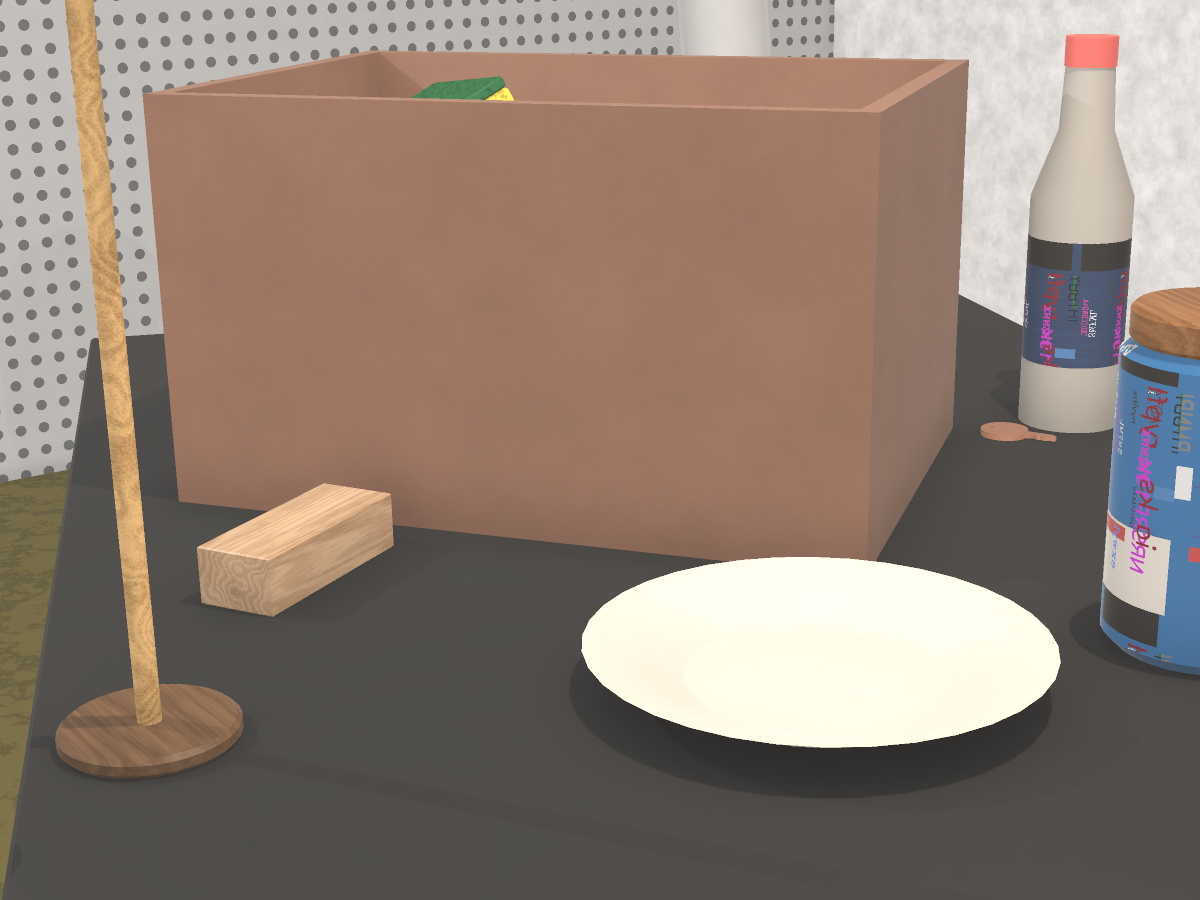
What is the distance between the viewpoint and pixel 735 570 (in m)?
0.825

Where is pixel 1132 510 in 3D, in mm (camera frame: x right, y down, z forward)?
(221, 25, 748)

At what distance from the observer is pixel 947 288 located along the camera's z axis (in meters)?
1.030

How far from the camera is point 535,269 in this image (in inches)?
34.52

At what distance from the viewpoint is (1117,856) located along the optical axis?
2.011 feet

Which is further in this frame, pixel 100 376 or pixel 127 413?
pixel 100 376

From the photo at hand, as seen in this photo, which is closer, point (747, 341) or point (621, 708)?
point (621, 708)

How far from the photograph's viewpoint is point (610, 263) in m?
0.863

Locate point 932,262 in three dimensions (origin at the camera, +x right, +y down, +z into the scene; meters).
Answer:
(0.179, -0.101, 0.971)

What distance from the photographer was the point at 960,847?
62.0 centimetres

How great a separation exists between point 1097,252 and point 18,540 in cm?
303.8

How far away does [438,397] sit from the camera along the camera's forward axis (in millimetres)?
915

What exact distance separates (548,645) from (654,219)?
0.683ft

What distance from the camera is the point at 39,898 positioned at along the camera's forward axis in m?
0.598

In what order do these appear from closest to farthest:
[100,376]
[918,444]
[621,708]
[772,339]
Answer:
[621,708], [772,339], [918,444], [100,376]

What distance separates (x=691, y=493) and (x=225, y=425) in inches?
10.22

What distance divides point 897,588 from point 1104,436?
0.323m
